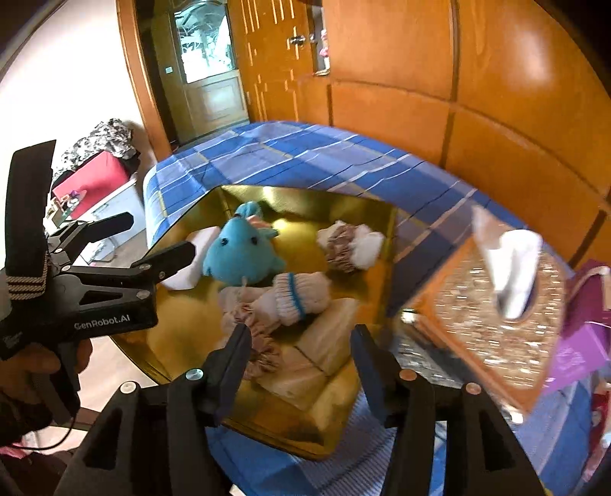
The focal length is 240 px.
please estimate depth for the point at (256, 297) Answer: 8.7 inches
What is the depth value of the point at (99, 230)? Answer: 6.3 inches
Depth reading at the point at (432, 313)? Answer: 4.8 inches
Let me know the depth of the point at (324, 466). Answer: 5.3 inches
How big is the depth gap between the point at (412, 103) and the point at (468, 284)? Answer: 10.6 inches
Taking depth into account, what's the distance between the point at (468, 284) and the point at (432, 313)? Answer: 1.4 inches
From this vantage point, how far off is the point at (308, 110)? Answer: 27.3 inches
Straight-line distance, the point at (256, 297) to the point at (412, 103)? Answer: 20.7 inches
